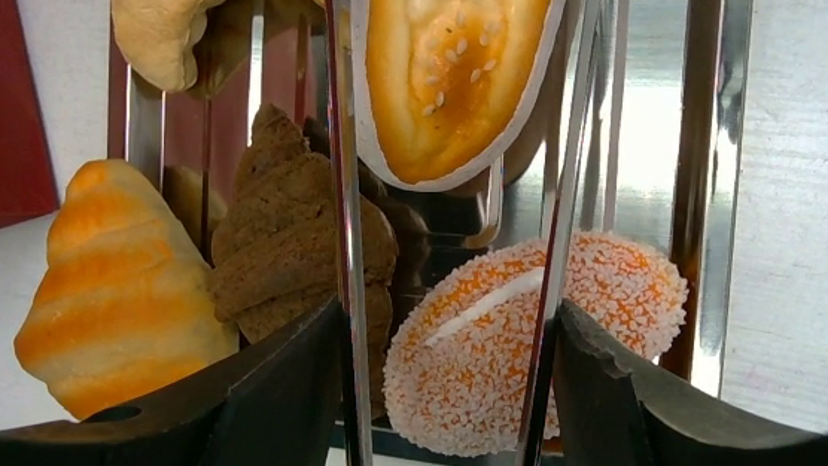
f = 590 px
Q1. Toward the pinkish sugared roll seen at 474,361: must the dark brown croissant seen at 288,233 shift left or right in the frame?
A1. right

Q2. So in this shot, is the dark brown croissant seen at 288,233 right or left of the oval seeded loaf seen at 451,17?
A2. left

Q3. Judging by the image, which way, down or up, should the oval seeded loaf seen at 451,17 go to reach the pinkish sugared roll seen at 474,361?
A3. down

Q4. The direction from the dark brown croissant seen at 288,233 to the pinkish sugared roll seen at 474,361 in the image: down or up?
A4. down

